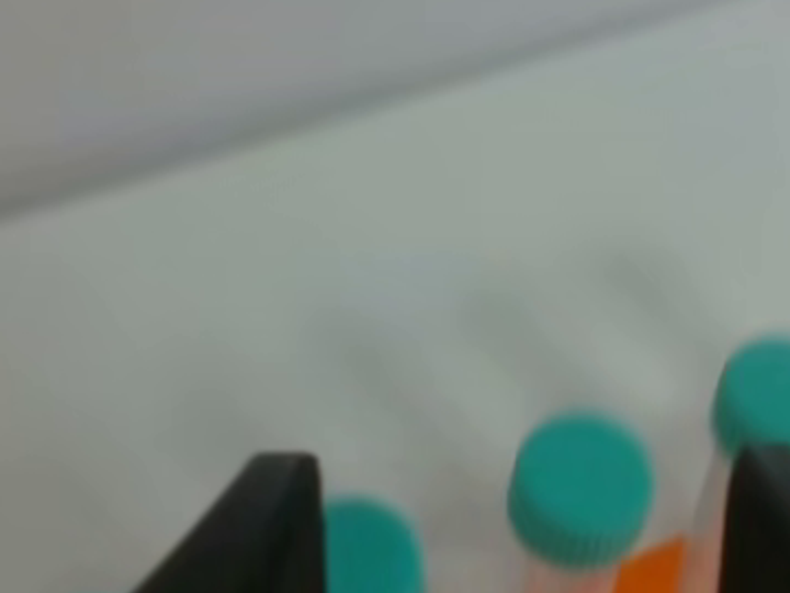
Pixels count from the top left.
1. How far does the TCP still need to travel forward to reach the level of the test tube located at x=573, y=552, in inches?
2.2 in
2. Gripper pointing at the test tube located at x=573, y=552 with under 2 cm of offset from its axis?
No
